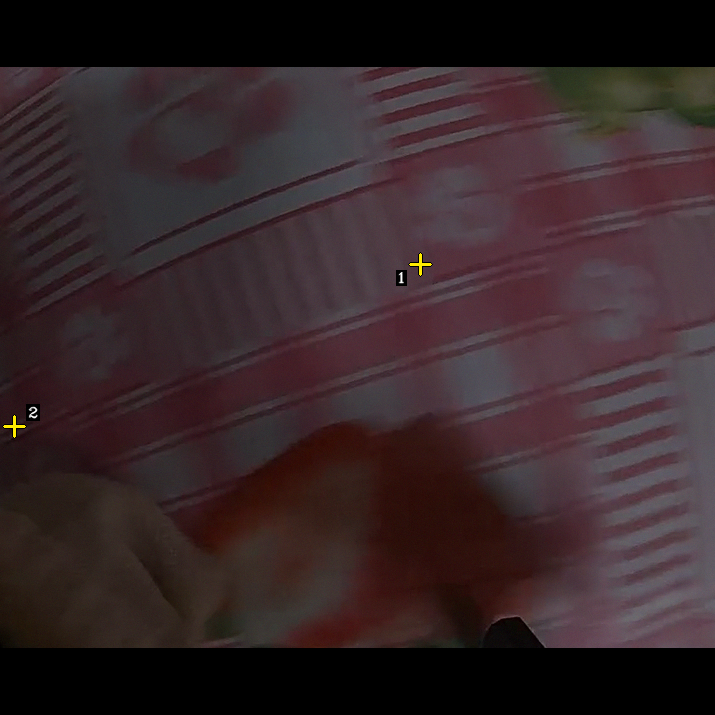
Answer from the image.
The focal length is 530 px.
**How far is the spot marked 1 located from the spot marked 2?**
In the real scene, the spot marked 1 and the spot marked 2 are separated by 4.5 in, point to point.

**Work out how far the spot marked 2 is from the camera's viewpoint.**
The depth of the spot marked 2 is 4.8 in.

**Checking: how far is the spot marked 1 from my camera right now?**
The image puts the spot marked 1 at a depth of 4.5 in.

